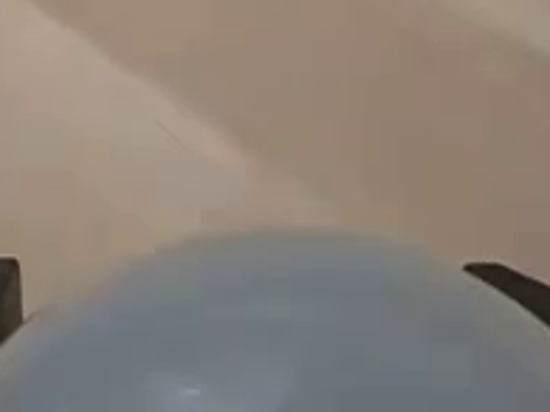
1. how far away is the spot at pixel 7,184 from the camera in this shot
200 mm.
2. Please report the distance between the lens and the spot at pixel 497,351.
81 mm.
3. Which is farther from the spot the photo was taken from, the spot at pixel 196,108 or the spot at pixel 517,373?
The spot at pixel 196,108.
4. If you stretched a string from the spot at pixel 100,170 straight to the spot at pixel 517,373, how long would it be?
129 mm.
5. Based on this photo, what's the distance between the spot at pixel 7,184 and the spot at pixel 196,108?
48 mm.
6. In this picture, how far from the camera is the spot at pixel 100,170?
193 mm.
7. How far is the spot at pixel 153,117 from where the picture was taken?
191 mm.
